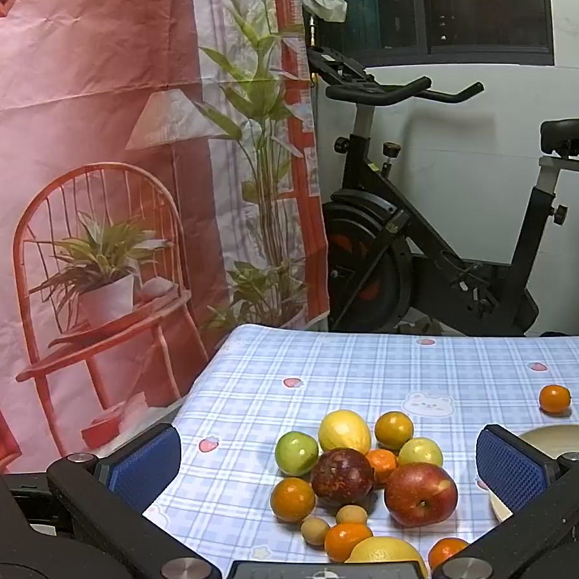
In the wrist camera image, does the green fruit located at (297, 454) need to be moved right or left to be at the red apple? right
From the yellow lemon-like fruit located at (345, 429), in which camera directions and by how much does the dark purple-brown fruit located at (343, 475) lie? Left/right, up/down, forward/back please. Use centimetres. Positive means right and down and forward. -0.3, +2.5, -6.1
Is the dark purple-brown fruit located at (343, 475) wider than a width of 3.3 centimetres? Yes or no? Yes
